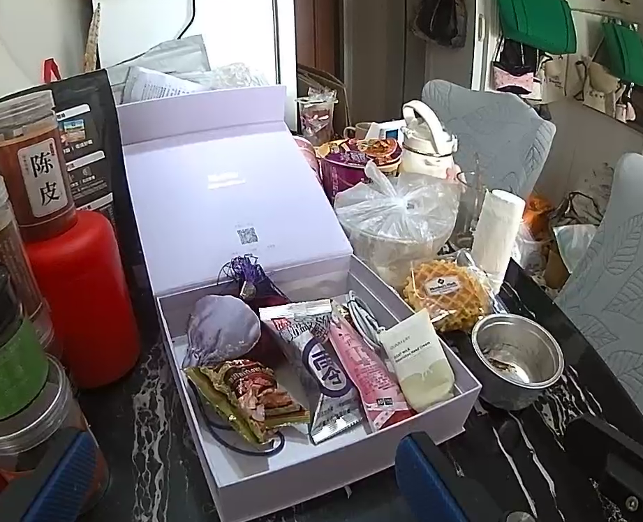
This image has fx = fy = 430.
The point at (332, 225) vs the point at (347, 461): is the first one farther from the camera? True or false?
True

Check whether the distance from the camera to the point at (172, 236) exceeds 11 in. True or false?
True

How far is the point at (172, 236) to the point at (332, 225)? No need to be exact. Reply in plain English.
Around 7 in, point to point.

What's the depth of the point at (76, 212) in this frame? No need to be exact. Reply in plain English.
It's about 13 in away.

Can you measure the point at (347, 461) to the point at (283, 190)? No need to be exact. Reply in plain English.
I get 13 in.

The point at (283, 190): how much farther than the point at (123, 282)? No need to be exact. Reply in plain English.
The point at (283, 190) is 6 in farther back.

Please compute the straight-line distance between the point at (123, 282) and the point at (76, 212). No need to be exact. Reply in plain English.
About 3 in, straight-line.

